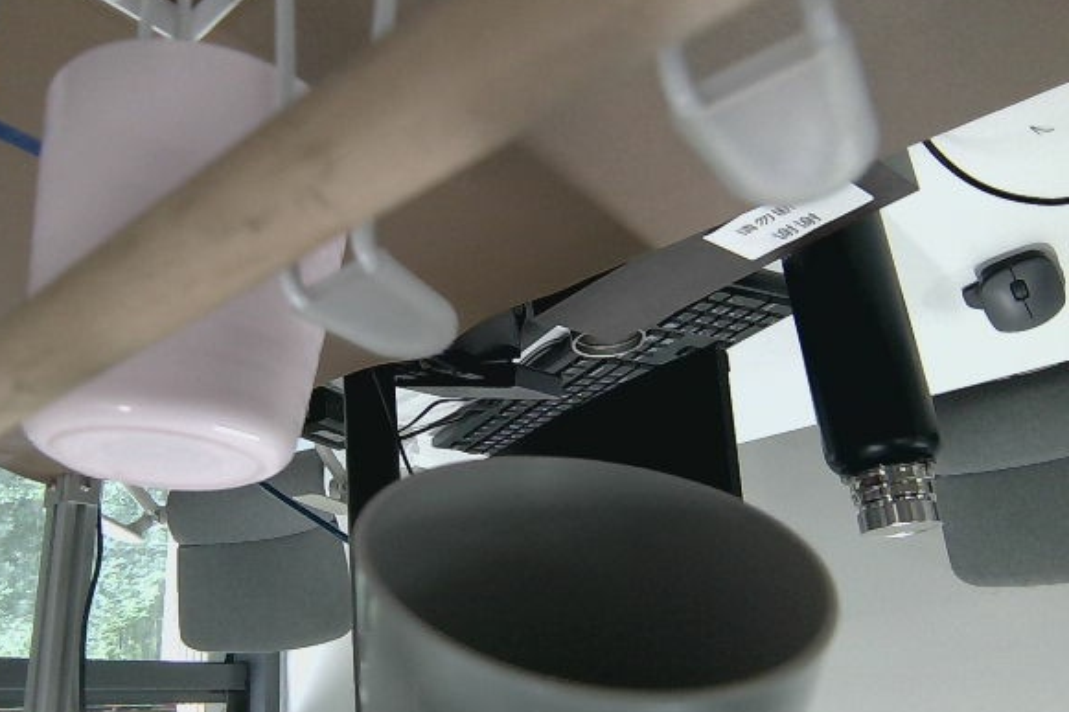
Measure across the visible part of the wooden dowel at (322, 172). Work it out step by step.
True size: about 1.2 cm
Edges: (286, 111), (353, 225)
Apparent size = sqrt((353 - 286)^2 + (225 - 111)^2) = 132 px
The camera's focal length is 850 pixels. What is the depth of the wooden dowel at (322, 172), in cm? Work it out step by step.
Distance from the camera = focal length * true size / apparent size = 850 * 1.2 / 132 = 7.7 cm
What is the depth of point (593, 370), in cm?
78.3
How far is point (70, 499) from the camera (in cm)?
68.8
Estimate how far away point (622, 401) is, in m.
0.521
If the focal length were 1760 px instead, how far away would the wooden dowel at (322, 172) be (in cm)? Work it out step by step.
Distance from the camera = focal length * true size / apparent size = 1760 * 1.2 / 132 = 16.0 cm
